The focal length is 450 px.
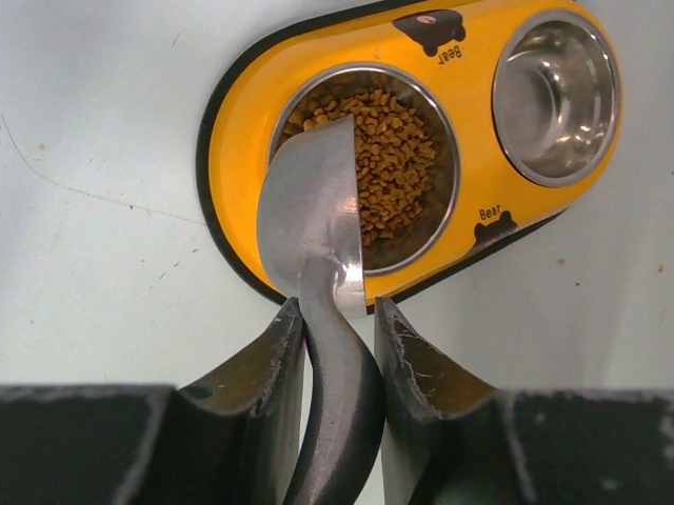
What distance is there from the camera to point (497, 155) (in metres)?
0.334

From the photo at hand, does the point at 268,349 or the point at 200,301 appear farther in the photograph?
the point at 200,301

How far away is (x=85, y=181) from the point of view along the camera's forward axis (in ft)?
0.926

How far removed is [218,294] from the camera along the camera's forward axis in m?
0.321

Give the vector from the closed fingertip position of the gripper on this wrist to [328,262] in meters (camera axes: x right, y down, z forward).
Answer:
(-0.006, -0.016, 0.005)

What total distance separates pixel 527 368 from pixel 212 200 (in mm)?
333

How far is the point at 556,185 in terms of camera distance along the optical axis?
359 mm

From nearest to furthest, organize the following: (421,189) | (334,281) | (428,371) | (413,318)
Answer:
(428,371)
(334,281)
(421,189)
(413,318)

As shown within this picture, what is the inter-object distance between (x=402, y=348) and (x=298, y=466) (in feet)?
0.111

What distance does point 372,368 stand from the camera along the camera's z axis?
0.375 ft

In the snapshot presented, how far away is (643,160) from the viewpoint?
456 mm

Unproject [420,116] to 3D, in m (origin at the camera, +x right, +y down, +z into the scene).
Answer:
(0.059, -0.096, 0.318)

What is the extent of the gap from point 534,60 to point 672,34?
0.198m

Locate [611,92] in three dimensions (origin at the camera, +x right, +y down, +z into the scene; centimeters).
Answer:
(22.9, -13.4, 36.9)

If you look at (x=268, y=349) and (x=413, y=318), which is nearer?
(x=268, y=349)

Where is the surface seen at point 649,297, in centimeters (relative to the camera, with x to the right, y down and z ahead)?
(34.6, 5.0, 48.8)

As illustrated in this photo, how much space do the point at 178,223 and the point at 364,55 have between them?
0.164m

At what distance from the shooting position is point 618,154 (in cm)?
44.1

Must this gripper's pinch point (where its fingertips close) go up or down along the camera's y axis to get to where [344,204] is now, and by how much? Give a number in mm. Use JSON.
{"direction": "up", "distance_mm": 36}

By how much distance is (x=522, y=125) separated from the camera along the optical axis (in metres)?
0.387

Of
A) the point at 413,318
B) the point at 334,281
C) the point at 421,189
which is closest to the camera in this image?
the point at 334,281

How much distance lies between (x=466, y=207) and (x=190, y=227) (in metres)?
0.196

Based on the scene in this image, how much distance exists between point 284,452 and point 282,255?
0.274 feet

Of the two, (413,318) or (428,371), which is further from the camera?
(413,318)

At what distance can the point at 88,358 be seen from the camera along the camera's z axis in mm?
297

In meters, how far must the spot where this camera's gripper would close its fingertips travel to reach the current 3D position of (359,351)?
0.033

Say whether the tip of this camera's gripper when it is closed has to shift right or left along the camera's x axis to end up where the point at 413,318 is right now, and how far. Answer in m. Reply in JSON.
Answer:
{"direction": "right", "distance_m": 0.062}
